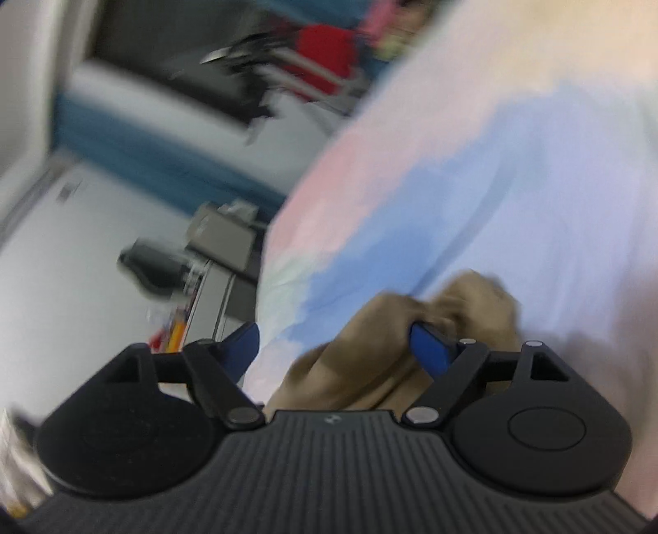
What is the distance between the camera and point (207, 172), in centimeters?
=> 185
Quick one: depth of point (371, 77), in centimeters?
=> 123
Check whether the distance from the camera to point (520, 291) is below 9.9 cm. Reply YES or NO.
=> NO.
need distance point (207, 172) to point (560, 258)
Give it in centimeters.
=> 204
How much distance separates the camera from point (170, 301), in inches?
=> 63
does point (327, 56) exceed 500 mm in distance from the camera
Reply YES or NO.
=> YES.
